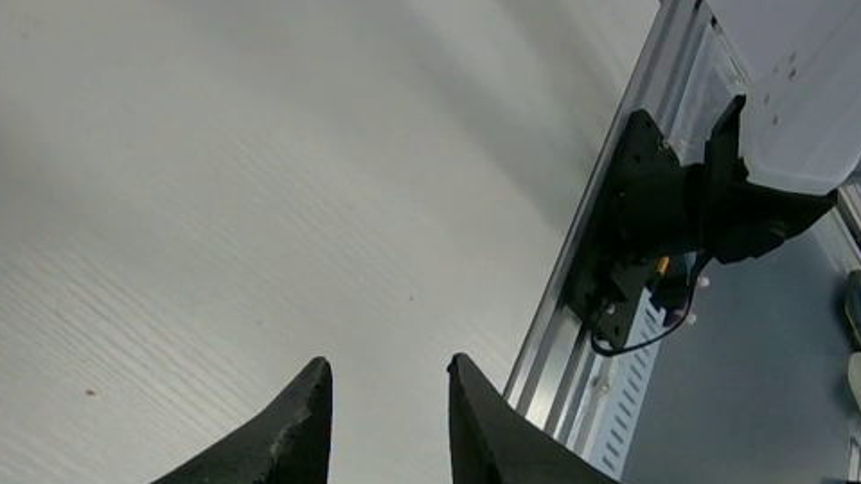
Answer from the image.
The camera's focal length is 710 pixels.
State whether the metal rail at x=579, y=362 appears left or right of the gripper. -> right
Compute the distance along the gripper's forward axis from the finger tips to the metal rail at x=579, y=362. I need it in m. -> approx. 0.19 m
